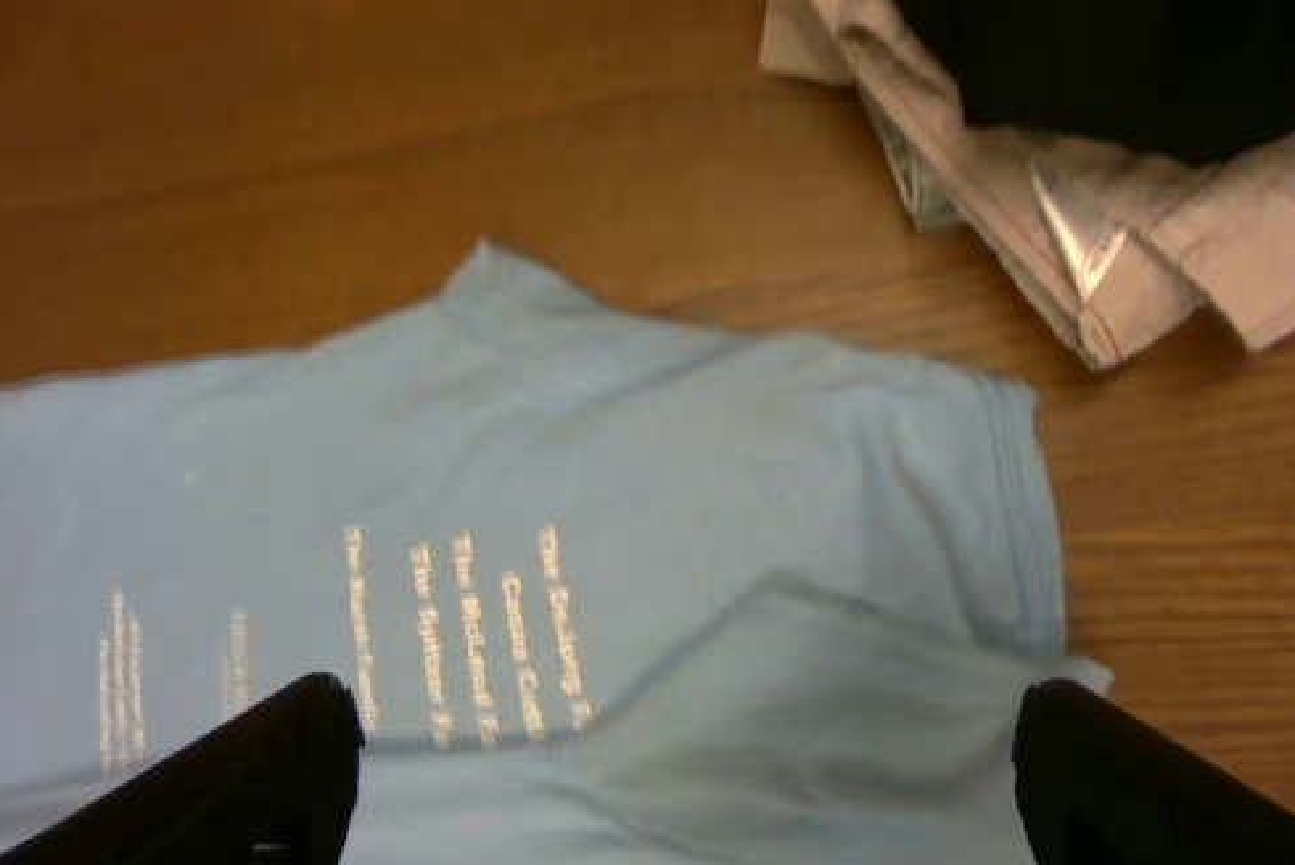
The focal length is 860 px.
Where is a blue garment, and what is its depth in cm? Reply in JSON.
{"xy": [447, 506], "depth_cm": 38.2}
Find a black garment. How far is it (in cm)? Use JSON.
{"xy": [1158, 43], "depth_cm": 23.6}
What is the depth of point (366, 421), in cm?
39.5
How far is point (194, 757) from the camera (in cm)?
7.1
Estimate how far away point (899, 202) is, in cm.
36.7
